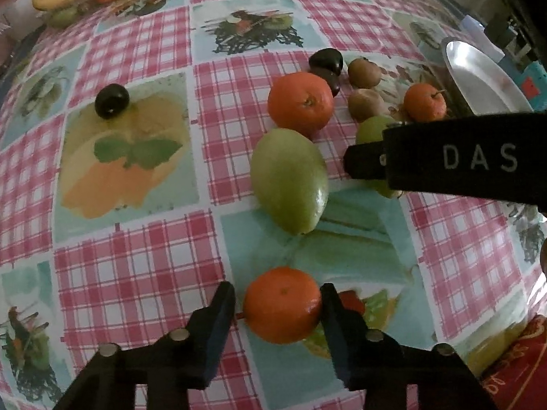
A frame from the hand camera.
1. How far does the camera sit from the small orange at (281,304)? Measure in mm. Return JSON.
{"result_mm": 99}
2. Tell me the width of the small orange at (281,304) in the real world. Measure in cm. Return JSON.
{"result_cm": 3.5}
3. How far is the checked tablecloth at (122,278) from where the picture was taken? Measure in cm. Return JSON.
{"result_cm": 12.3}
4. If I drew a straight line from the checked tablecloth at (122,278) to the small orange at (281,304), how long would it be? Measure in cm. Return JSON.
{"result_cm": 9.5}
